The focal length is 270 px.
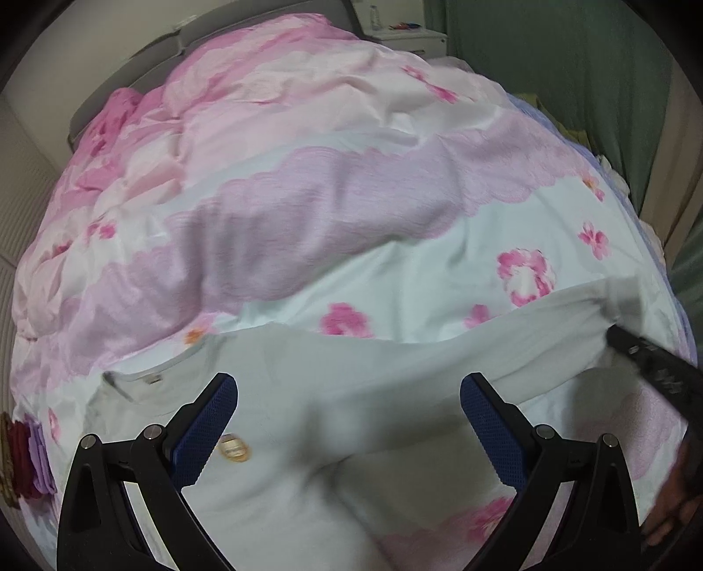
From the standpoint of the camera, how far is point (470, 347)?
0.214m

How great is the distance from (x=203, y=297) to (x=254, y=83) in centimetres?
36.7

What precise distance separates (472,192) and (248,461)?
352mm

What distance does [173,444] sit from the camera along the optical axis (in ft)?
0.200

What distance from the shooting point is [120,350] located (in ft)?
0.847

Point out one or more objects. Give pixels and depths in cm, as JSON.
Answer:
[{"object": "white garment", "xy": [395, 387], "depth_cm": 21.0}]

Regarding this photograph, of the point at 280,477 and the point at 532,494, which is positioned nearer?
the point at 532,494

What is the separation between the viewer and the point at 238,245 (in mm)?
228

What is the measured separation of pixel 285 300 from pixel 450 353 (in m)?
0.159

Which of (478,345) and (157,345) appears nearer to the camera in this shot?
(478,345)

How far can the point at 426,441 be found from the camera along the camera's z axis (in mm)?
191

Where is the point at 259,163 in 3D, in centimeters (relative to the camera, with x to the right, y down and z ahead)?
(-8.5, -12.8, 22.6)

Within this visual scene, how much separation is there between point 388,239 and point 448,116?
0.210 m

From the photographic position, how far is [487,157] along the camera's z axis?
0.881 feet

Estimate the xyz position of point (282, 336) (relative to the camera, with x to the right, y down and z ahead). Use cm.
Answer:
(-6.0, 3.6, 24.2)

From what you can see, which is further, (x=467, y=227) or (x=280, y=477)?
(x=467, y=227)

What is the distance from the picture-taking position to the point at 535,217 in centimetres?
24.0

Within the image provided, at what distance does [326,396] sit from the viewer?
0.213 meters
